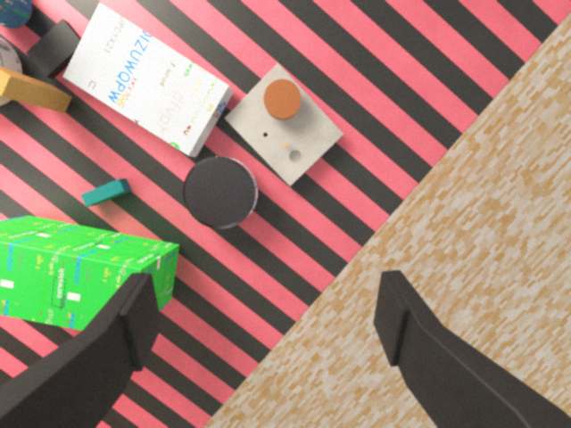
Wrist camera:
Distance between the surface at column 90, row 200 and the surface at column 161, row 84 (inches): 6.5in
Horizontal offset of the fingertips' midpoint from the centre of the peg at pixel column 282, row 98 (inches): 4.8in
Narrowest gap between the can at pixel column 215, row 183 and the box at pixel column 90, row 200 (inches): 3.0in
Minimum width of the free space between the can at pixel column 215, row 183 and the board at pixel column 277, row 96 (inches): 0.9in
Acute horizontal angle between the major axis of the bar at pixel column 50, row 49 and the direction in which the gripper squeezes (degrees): 38°
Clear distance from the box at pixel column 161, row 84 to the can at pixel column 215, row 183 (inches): 0.5in
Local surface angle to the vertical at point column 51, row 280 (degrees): 90°
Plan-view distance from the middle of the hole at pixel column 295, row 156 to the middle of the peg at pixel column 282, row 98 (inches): 2.5in
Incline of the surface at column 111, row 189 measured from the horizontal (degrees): 1°
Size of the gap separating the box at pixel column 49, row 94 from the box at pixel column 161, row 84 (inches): 0.7in
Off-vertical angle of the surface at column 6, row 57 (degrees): 0°
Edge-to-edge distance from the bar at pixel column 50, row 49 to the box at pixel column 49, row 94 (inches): 0.3in
